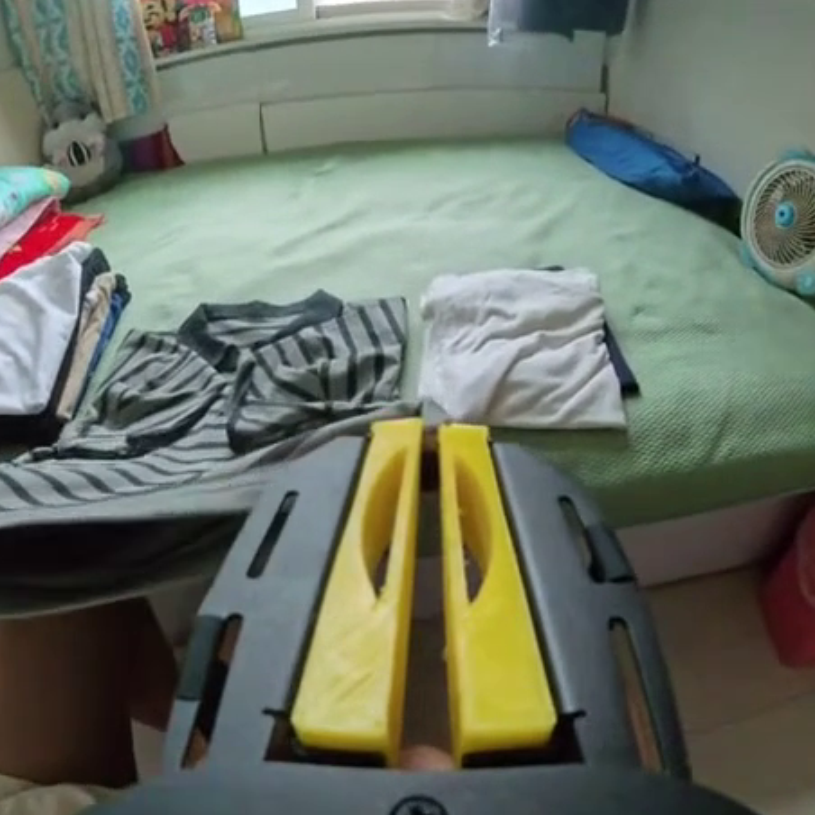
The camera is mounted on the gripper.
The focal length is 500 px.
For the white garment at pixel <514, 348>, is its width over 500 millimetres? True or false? false
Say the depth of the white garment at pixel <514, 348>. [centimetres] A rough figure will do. 66
